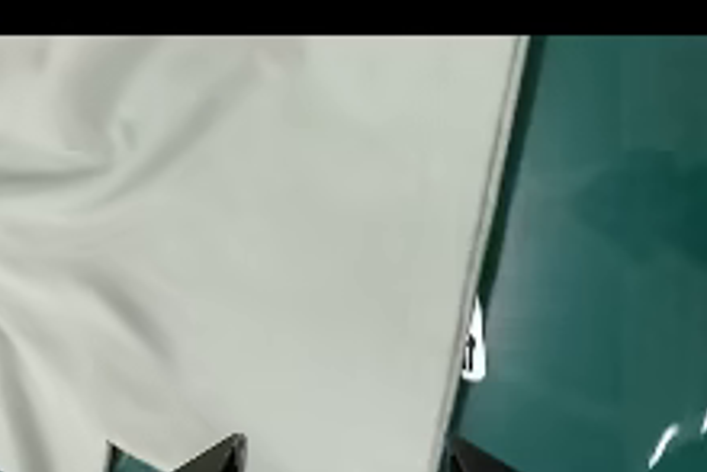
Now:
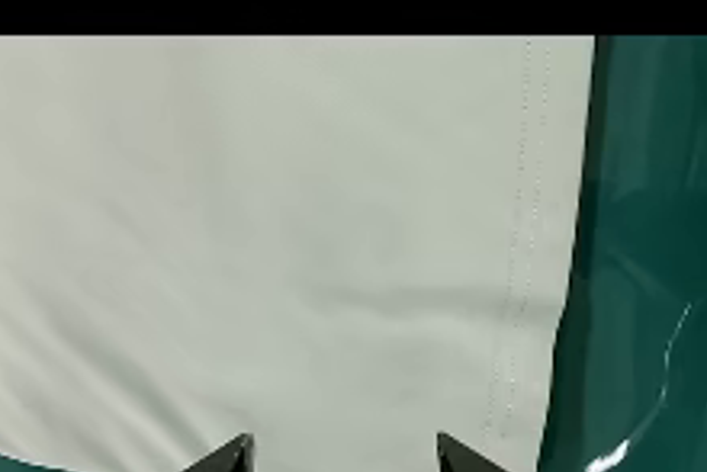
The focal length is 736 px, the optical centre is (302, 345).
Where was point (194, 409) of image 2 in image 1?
out of view
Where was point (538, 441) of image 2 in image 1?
out of view
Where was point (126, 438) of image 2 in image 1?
out of view
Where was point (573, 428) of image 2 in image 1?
out of view
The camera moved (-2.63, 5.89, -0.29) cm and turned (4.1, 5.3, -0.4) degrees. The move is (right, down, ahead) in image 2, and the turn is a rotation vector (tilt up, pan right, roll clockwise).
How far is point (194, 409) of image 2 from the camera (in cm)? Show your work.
In image 1: out of view, so can't triangulate
Estimated depth ≈ 36.1 cm
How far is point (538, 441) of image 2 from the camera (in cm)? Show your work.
In image 1: out of view, so can't triangulate
Estimated depth ≈ 29.2 cm
